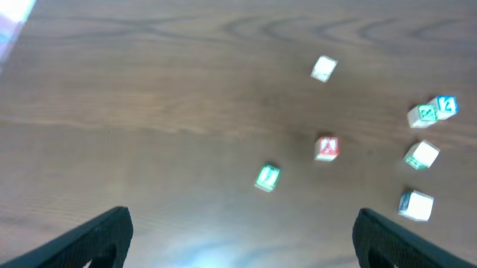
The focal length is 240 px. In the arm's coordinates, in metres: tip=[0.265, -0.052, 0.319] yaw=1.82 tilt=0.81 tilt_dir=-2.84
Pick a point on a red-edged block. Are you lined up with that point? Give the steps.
Red-edged block: at (326, 145)
Spot straight below the gripper: (249, 222)
Offset right in the image ≈ 0.130 m
Offset up in the image ≈ 0.124 m
Image right, in the arm's axes = (cos(yaw), sin(yaw)) = (cos(1.82), sin(1.82)) = (-0.247, 0.969)
Image up, in the arm's axes = (-sin(yaw), cos(yaw)) = (-0.969, -0.247)
Move = offset right × image right + offset up × image up = 0.130 × (-0.247, 0.969) + 0.124 × (-0.969, -0.247) = (-0.152, 0.095) m
New position = tip + move = (0.265, -0.052) + (-0.152, 0.095) = (0.113, 0.043) m
Length of the move = √((-0.152)² + 0.095²) = 0.179 m
Lined up (within 0.02 m)? 0.179 ≥ 0.02, so no
